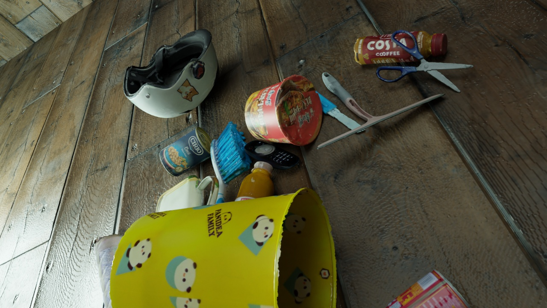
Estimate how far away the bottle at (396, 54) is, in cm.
78.3
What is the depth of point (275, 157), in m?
0.79
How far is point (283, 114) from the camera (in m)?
0.74
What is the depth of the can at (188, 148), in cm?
91.9
